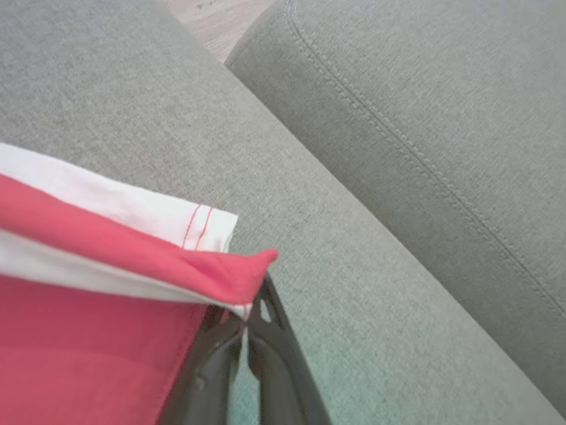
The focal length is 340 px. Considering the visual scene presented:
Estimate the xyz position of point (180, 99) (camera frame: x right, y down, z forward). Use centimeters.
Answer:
(-5.3, -5.8, 17.9)

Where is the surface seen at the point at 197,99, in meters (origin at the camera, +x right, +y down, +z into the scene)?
(-0.046, -0.060, 0.185)

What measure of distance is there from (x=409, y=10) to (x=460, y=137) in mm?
140

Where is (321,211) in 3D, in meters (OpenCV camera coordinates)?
(0.020, 0.000, 0.188)

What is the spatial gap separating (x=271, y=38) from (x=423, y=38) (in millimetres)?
135

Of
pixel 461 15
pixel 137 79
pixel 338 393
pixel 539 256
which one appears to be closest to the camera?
pixel 338 393

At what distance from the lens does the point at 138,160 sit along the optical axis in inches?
6.01

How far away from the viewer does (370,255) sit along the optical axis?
0.616 ft

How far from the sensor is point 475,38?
36.3cm

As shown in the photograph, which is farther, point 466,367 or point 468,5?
point 468,5

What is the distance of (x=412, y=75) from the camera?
31.5 centimetres

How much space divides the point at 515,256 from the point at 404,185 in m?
0.101

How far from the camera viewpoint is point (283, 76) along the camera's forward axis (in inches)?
12.42

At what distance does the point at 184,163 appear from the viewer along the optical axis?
163 millimetres

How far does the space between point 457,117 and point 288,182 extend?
196 mm

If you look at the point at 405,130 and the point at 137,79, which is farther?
the point at 405,130

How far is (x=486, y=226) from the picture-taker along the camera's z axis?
0.952 feet

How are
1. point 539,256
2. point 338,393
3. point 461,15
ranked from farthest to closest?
point 461,15, point 539,256, point 338,393

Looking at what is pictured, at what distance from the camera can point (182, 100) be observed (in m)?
0.180

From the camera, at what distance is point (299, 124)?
12.44 inches

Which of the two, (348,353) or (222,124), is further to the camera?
(222,124)

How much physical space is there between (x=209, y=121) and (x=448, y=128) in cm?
21.2

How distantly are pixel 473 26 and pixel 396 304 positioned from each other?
0.325 meters
